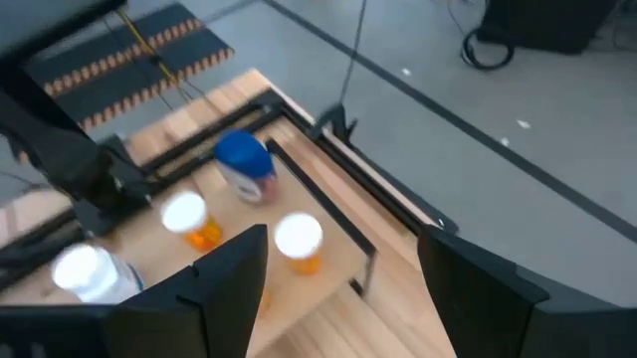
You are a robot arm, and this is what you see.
Q1. Find the depth of the blue-capped bottle at (246, 167). Answer in cm.
A1. 34.0

Q2. how much left or right till im lined up with the white cap at (297, 230)
Answer in cm. Positive means right.
A2. -2.9

Q3. gripper to the blue-capped bottle at (246, 167): go left or go right?
A3. left

Q4. What's the depth of the white cap at (297, 230) in this frame in cm?
A4. 31.3

